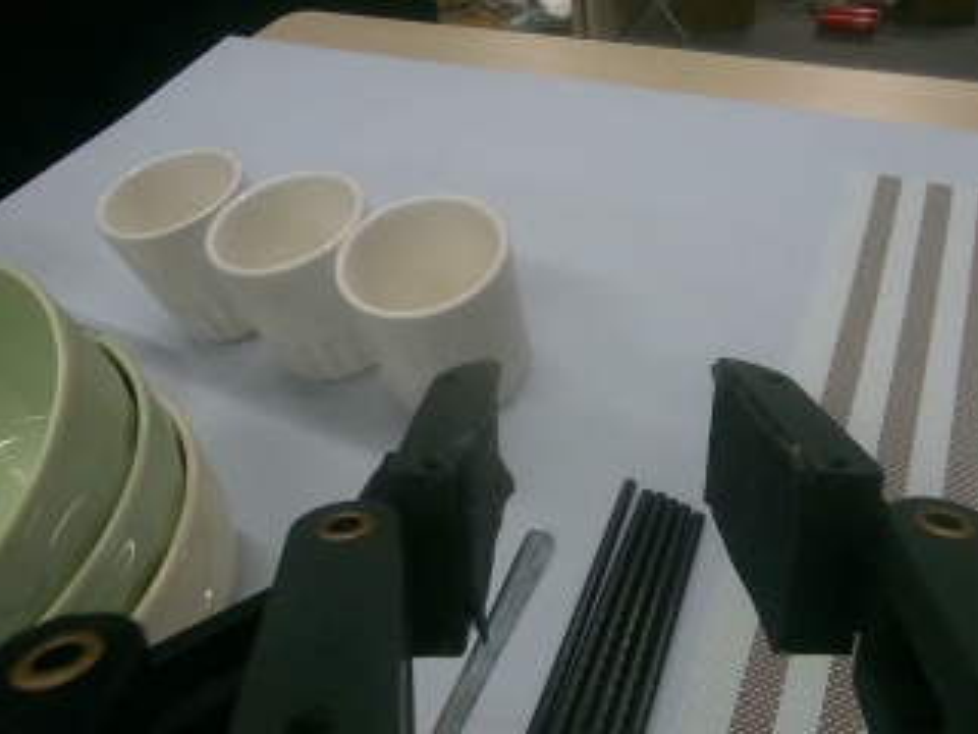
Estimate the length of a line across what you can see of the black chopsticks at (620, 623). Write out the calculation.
Real size ≈ 3.0 cm
Opposite edges: (575, 605), (666, 641)
Apparent size = √((666 - 575)² + (641 - 605)²) = 98 px
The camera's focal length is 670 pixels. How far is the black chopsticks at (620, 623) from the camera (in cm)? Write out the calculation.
Distance from the camera = focal length · real size / apparent size = 670 · 3.0 / 98 = 20.5 cm
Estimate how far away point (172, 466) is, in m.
0.184
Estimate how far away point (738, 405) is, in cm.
8.9
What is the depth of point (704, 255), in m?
0.311
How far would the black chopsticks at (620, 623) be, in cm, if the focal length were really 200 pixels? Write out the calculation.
Distance from the camera = focal length · real size / apparent size = 200 · 3.0 / 98 = 6.1 cm
